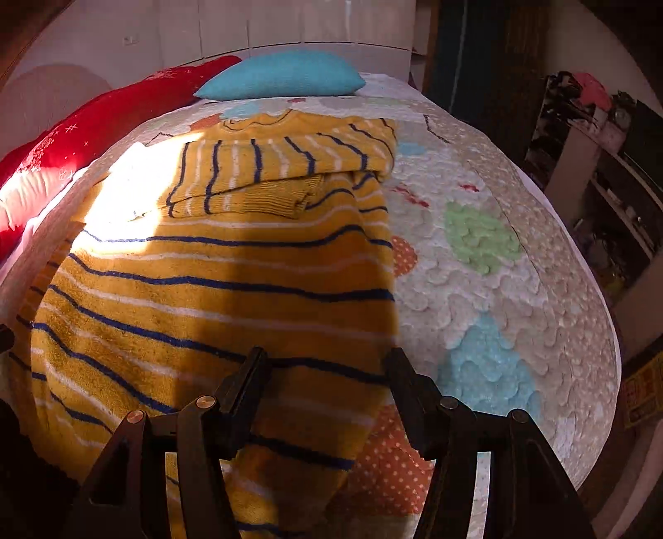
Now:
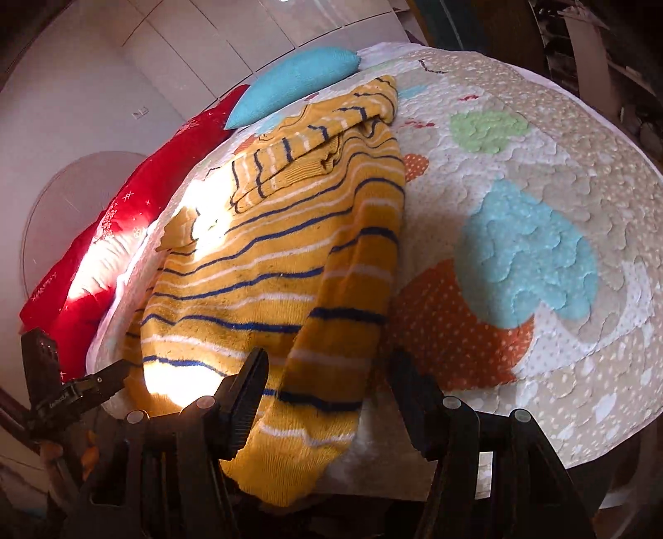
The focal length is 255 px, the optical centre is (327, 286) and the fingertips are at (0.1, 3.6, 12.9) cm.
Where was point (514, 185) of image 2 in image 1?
[495, 323]
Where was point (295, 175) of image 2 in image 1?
[257, 204]
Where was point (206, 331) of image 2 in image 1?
[113, 398]
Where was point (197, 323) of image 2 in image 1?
[102, 379]
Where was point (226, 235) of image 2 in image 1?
[149, 243]
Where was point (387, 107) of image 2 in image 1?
[389, 164]
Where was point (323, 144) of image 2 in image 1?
[302, 177]
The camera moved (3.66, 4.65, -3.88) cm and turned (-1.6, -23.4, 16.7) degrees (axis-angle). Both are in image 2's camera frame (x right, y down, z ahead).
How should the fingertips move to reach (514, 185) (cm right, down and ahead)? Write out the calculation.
In image 1: (495, 323)
Lens distortion: large, but it has little effect on this depth
Corrected for the turn = (495, 323) rotated by (1.6, 23.4, -16.7) degrees = (720, 237)
Parallax in x = 720 - 514 = 206 px
Pixels from centre = 720 - 327 = 393 px
Depth = (focal length * move right - pixels from centre * move ahead) / parallax = (255 * 3.66 - 393 * (-3.88)) / 206 = (933.3 - (-1524.84)) / 206 = 2458.14 / 206 = 11.9 cm
Right of the camera: about 11.7 cm
Down from the camera: about -6.3 cm
From the fingertips = (right, down, depth) - fingertips = (11.7, -6.3, 11.9) - (0.1, 3.6, 12.9) = (11.6, -9.9, -1.0) cm
Is that point where the fingertips would close? no
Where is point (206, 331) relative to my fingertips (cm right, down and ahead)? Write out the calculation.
In image 1: (113, 398)
Lens distortion: too large to triangulate
Depth by eye: about 17.1 cm
Right of the camera: about -8.9 cm
Down from the camera: about 3.4 cm
From the fingertips = (right, down, depth) - fingertips = (-8.9, 3.4, 17.1) - (0.1, 3.6, 12.9) = (-9.0, -0.2, 4.2) cm
Is that point where the fingertips would close? no
